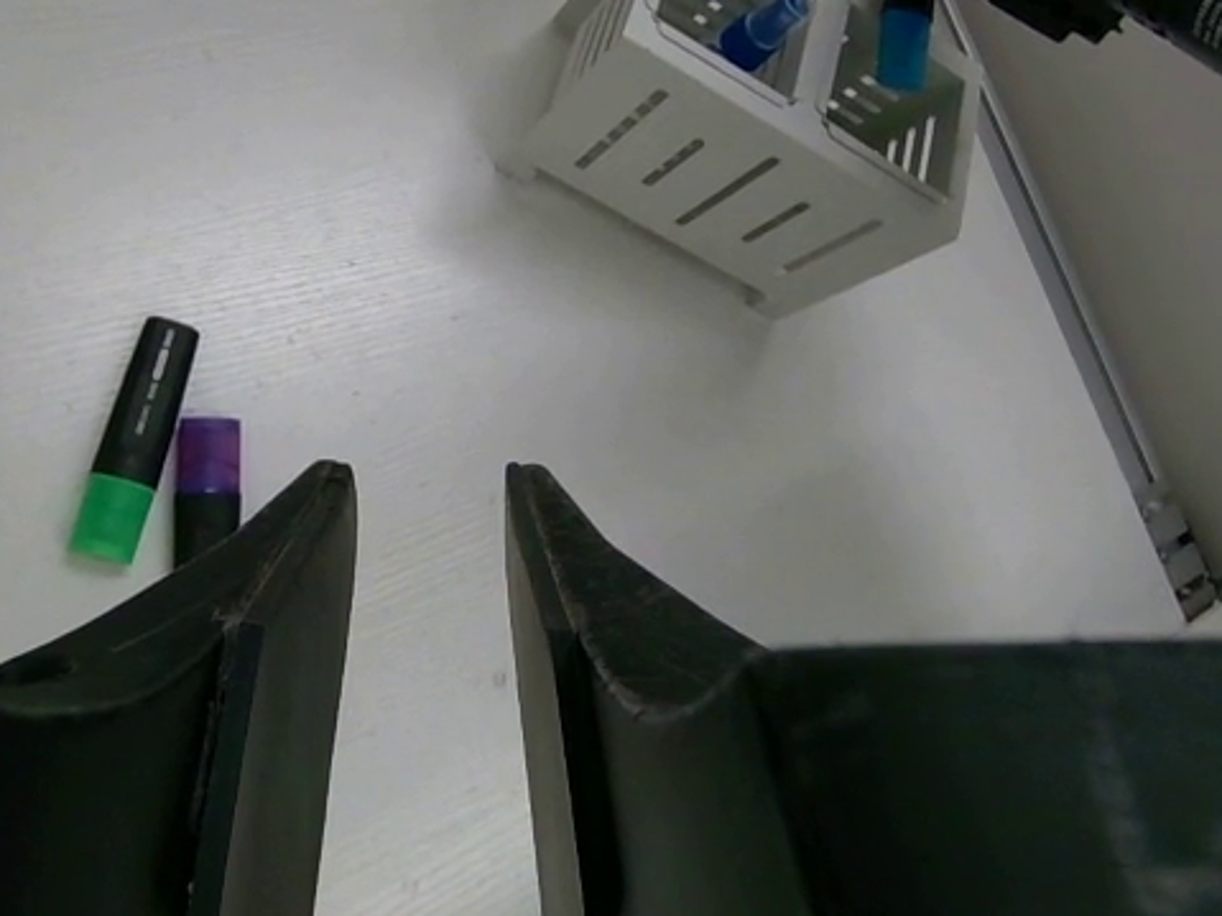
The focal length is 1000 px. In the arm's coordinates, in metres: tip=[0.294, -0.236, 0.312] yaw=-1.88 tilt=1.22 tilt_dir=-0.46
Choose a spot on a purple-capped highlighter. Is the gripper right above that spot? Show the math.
Purple-capped highlighter: pixel (207, 440)
Where the gripper would land: (182, 612)
Offset right in the picture ≈ 0.003 m
Offset up in the picture ≈ 0.069 m
Picture right, in the arm's axes = (cos(yaw), sin(yaw)) = (cos(-1.88), sin(-1.88)) = (-0.304, -0.953)
Picture up, in the arm's axes = (-sin(yaw), cos(yaw)) = (0.953, -0.304)
Move = offset right × picture right + offset up × picture up = 0.003 × (-0.304, -0.953) + 0.069 × (0.953, -0.304) = (0.065, -0.024) m
New position = tip + move = (0.294, -0.236) + (0.065, -0.024) = (0.359, -0.260) m
Length of the move = √(0.065² + (-0.024)²) = 0.069 m
Lined up (within 0.02 m)? 0.069 ≥ 0.02, so no
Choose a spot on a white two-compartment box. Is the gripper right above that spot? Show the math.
White two-compartment box: pixel (802, 177)
Where the gripper would land: (182, 612)
Offset right in the picture ≈ 0.244 m
Offset up in the picture ≈ 0.188 m
Picture right, in the arm's axes = (cos(yaw), sin(yaw)) = (cos(-1.88), sin(-1.88)) = (-0.304, -0.953)
Picture up, in the arm's axes = (-sin(yaw), cos(yaw)) = (0.953, -0.304)
Move = offset right × picture right + offset up × picture up = 0.244 × (-0.304, -0.953) + 0.188 × (0.953, -0.304) = (0.105, -0.290) m
New position = tip + move = (0.294, -0.236) + (0.105, -0.290) = (0.399, -0.526) m
Length of the move = √(0.105² + (-0.290)²) = 0.308 m
Lined up (within 0.02 m)? 0.308 ≥ 0.02, so no
